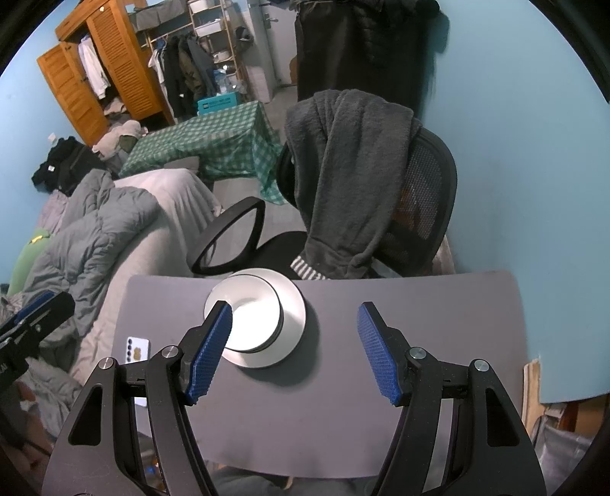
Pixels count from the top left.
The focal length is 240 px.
<question>Locate a white phone with one point. Return JSON.</question>
<answer>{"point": [137, 349]}</answer>
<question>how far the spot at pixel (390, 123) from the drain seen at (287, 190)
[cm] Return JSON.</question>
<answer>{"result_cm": null}</answer>
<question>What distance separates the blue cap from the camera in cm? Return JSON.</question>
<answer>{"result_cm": null}</answer>
<question>Estimate the true distance between the office chair seen at (426, 198) and the spot at pixel (185, 183). [cm] Return JSON.</question>
<answer>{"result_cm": 103.0}</answer>
